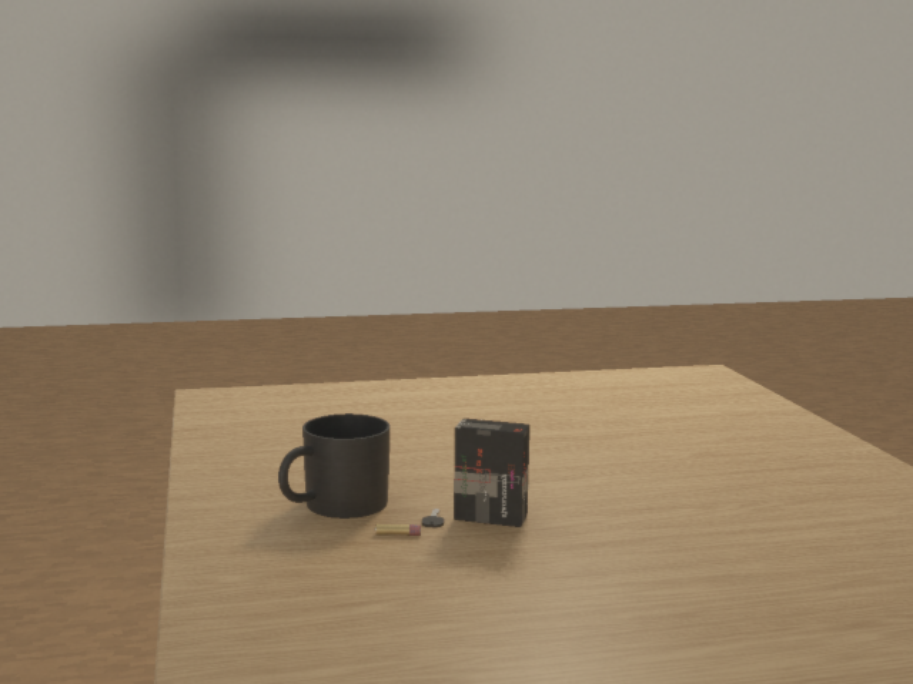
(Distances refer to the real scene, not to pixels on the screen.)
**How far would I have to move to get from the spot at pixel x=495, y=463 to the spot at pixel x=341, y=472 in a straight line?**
155 millimetres

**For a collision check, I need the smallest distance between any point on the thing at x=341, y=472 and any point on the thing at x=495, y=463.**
74 millimetres

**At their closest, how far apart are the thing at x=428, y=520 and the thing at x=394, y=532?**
16 millimetres

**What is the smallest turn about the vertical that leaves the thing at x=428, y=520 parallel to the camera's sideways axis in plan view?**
84°

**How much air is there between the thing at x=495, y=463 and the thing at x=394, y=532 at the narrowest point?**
47 millimetres

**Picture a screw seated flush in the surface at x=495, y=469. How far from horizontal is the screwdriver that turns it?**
0°

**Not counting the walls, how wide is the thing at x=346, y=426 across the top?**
86 millimetres

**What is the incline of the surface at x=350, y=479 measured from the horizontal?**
88°

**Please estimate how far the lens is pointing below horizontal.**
13°

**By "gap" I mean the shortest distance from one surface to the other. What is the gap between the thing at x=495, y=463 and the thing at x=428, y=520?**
10 millimetres

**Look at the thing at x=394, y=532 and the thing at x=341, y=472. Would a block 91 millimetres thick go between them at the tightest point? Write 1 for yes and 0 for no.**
0

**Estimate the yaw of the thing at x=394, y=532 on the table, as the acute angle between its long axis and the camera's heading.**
89°

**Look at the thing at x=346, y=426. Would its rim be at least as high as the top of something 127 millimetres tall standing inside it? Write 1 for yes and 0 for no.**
0

